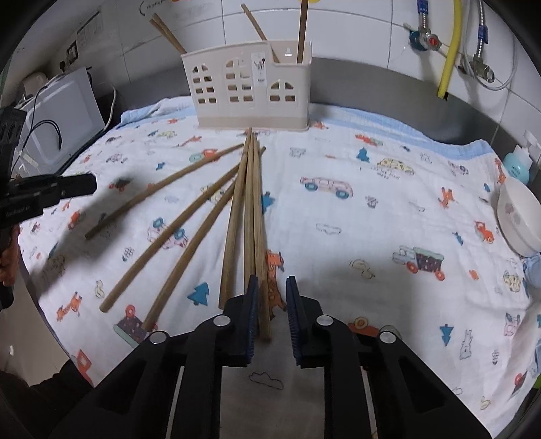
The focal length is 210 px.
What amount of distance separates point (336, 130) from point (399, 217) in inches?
7.30

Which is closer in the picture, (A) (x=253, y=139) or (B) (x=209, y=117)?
(A) (x=253, y=139)

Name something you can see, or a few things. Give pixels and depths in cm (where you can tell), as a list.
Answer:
- cartoon-printed cloth (372, 219): 17.8 cm
- utensil holder (251, 94): 25.3 cm
- white bowl (518, 216)

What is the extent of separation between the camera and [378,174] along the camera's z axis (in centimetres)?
21.8

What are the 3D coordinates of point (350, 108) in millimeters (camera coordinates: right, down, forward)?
(156, -237, 335)

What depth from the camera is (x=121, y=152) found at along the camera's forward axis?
30.6 centimetres

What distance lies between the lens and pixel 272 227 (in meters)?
0.177

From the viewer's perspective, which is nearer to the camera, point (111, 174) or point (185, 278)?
point (185, 278)

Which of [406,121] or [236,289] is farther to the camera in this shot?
[406,121]

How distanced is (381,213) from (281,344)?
0.488 ft

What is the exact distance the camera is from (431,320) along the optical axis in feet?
0.368

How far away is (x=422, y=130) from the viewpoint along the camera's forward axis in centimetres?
31.0

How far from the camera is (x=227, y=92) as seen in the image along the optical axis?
0.842 feet

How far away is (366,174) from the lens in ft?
0.714

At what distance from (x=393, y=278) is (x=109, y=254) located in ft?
0.866

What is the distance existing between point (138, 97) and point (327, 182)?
567 millimetres

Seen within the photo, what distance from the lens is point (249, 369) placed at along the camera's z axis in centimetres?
10.7

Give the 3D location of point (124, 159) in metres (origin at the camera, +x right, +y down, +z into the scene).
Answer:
(-0.256, -0.124, 0.285)
